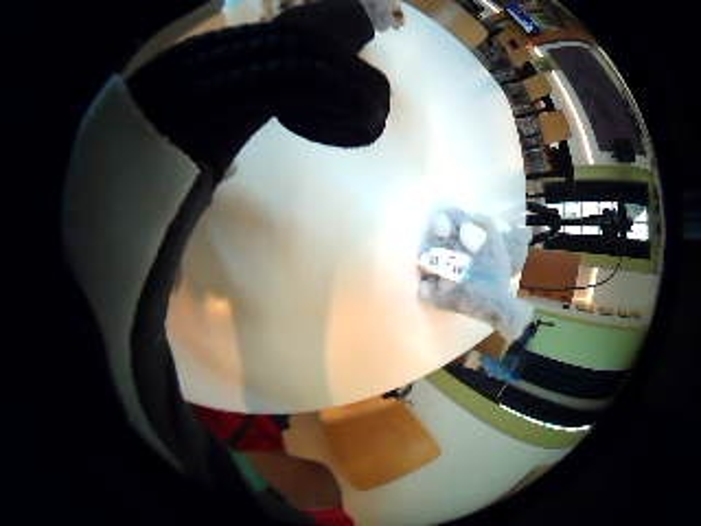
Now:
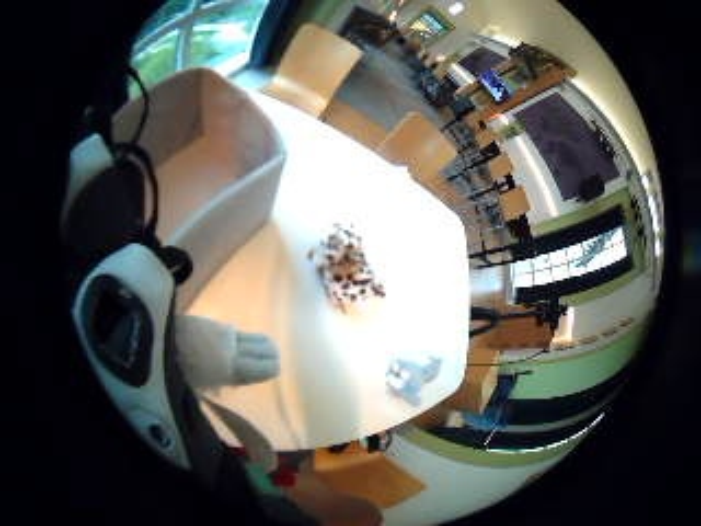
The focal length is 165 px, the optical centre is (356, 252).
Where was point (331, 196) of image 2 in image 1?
out of view
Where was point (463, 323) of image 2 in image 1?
[522, 214]
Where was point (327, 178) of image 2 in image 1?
out of view
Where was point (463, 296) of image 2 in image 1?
[520, 177]
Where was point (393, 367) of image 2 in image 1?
[440, 235]
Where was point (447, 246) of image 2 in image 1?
[493, 102]
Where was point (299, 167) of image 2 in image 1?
out of view
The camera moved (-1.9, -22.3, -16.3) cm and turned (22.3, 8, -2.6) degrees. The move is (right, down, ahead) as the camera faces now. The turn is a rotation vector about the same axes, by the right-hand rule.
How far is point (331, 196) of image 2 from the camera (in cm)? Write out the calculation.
Match in image 1: out of view, so can't triangulate
Depth: about 35.0 cm
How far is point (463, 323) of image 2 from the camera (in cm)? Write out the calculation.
Match in image 1: (522, 214)
Lens distortion: too large to triangulate
Depth: about 53.9 cm
